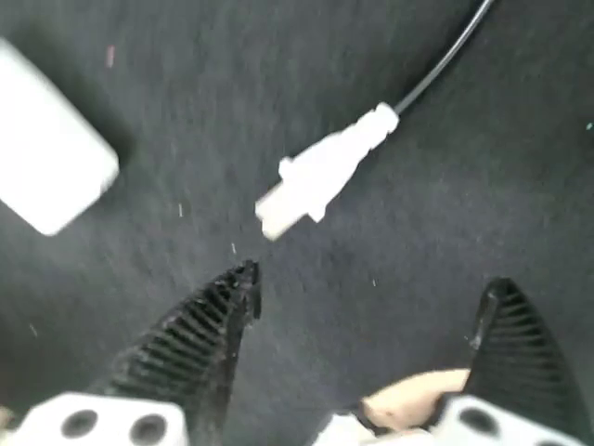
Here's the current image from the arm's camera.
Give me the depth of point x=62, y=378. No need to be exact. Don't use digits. twenty centimetres
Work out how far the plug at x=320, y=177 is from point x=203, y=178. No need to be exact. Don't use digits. four centimetres
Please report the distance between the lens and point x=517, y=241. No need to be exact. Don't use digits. sixteen centimetres
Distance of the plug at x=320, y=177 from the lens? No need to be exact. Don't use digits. fourteen centimetres
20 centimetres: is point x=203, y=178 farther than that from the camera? no
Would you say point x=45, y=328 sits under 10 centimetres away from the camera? no
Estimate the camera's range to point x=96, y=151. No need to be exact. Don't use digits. fourteen centimetres
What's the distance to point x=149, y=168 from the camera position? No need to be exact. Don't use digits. fifteen centimetres
